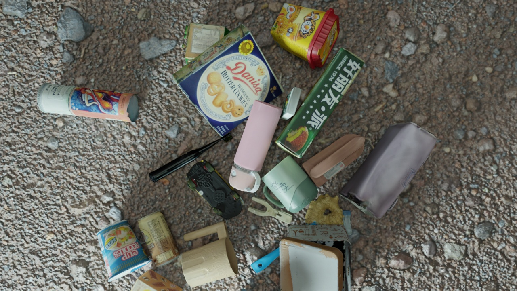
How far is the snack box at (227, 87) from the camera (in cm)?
79.8
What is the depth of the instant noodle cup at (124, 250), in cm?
83.3
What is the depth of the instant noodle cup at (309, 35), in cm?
82.5
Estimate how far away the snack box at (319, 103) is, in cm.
80.5
